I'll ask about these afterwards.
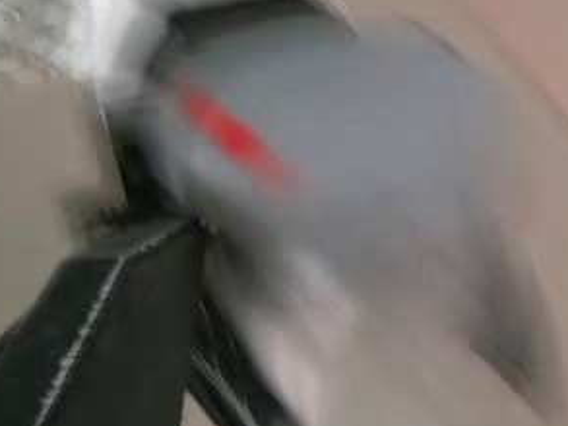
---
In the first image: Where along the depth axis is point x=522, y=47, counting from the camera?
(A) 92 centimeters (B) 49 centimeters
B
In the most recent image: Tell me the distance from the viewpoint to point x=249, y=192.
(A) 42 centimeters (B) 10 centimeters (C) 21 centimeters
B
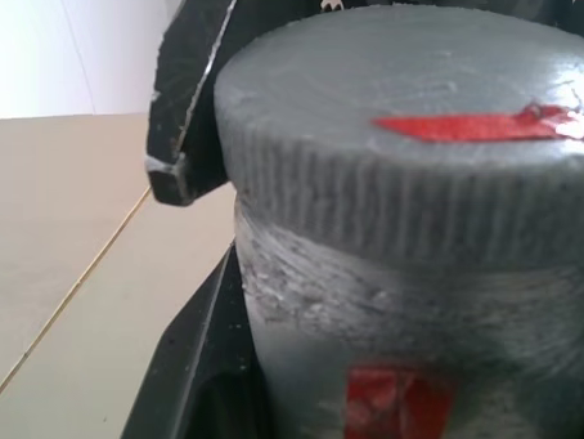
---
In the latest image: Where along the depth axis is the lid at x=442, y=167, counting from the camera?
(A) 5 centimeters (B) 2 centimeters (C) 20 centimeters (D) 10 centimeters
A
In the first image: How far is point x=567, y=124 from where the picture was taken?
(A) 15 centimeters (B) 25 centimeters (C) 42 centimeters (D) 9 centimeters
C
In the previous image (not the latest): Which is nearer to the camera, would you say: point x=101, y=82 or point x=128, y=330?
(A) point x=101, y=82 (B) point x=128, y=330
B
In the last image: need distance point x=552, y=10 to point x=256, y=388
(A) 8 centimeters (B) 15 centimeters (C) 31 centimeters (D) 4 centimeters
A
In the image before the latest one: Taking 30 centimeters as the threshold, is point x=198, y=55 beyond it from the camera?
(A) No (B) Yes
A
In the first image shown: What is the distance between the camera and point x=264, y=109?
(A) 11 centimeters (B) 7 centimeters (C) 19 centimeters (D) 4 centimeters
A
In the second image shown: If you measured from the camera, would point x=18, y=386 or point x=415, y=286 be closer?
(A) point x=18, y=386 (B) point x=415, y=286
B
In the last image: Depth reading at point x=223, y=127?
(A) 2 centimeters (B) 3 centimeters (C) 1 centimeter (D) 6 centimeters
D
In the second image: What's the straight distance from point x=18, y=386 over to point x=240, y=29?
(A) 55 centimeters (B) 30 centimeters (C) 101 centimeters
B
